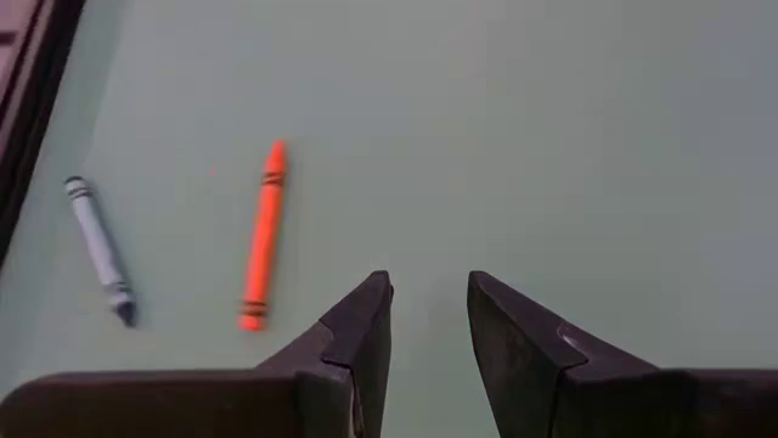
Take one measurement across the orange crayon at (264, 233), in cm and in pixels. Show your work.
True size ≈ 9.2 cm
Edges: (250, 329), (279, 140)
Size in the image = √((279 − 250)² + (329 − 140)²) = 191 px
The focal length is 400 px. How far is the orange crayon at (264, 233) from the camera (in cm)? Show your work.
Distance = focal length × true size ÷ size in the image = 400 × 9.2 ÷ 191 = 19.3 cm
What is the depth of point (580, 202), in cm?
16.6
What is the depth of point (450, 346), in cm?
15.7
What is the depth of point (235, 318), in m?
0.176
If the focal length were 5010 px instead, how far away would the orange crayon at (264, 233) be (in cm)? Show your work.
Distance = focal length × true size ÷ size in the image = 5010 × 9.2 ÷ 191 = 241.3 cm
